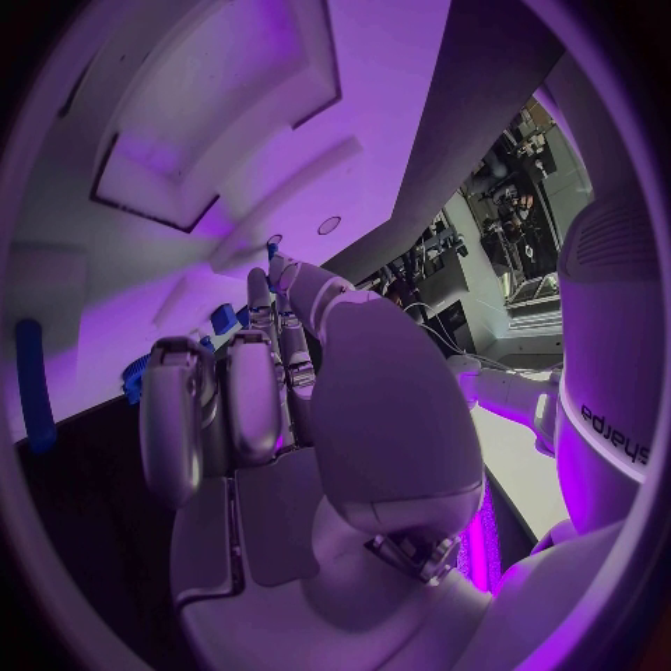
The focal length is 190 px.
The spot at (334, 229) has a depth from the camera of 6 inches.
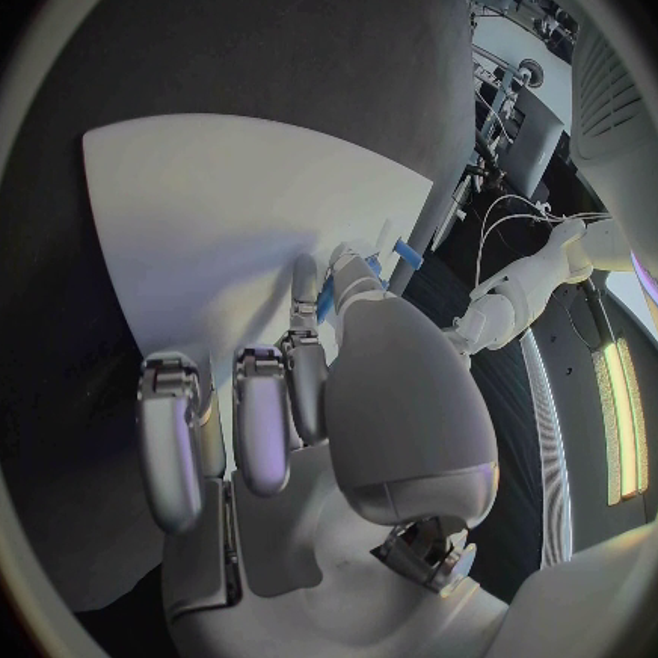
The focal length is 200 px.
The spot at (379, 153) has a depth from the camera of 5 inches.
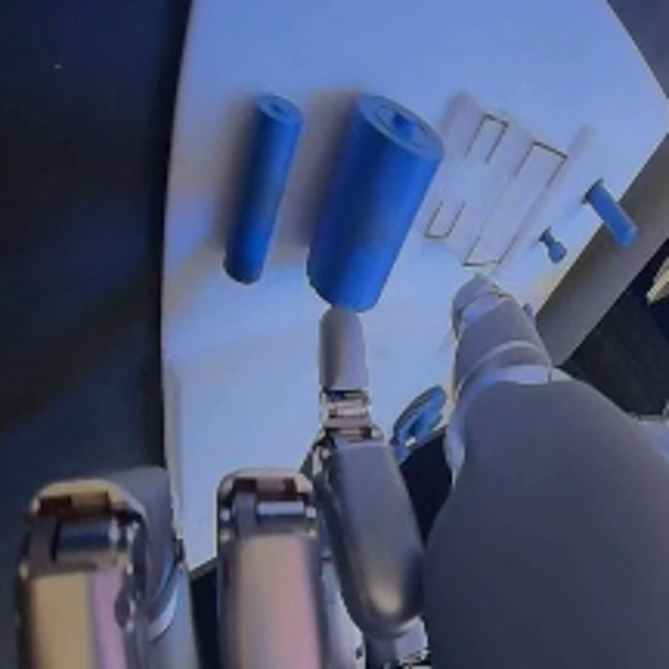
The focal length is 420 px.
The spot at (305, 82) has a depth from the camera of 5 inches.
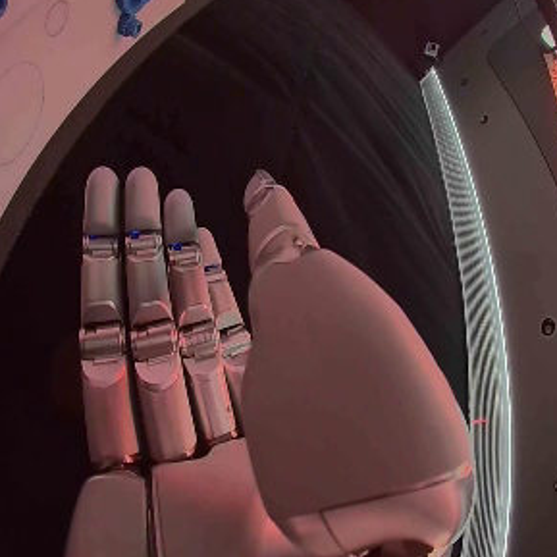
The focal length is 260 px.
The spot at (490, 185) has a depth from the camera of 64 inches.
